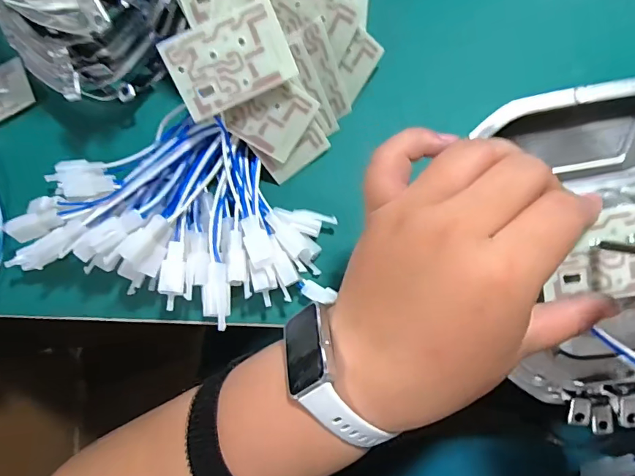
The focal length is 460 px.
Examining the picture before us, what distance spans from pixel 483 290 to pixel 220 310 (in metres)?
0.138

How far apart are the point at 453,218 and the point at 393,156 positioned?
0.129 ft

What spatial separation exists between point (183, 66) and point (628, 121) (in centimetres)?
21.8

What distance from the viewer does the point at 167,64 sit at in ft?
0.771

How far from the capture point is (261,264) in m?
0.247

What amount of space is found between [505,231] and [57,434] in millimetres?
469

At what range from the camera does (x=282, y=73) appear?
24.5cm

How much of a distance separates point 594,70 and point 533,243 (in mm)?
194

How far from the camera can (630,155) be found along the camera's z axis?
0.754 ft

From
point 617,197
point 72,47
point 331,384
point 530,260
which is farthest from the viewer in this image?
point 72,47

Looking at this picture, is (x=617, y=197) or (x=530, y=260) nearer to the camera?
(x=530, y=260)

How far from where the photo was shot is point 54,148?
0.299 meters

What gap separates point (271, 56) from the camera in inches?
9.57

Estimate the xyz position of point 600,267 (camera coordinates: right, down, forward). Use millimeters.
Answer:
(125, 14, 208)

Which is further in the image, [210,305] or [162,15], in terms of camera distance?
[162,15]

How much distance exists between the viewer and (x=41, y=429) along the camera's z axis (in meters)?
0.404

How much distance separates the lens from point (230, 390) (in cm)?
22.9

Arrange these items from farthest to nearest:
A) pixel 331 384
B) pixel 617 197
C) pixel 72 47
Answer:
1. pixel 72 47
2. pixel 617 197
3. pixel 331 384

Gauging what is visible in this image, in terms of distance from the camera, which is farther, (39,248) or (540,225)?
(39,248)

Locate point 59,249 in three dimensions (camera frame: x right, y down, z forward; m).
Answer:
(-0.144, 0.007, 0.252)

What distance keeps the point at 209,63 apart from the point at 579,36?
22.9 cm

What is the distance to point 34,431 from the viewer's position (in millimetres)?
394

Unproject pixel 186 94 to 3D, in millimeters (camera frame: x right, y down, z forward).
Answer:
(-67, -72, 240)
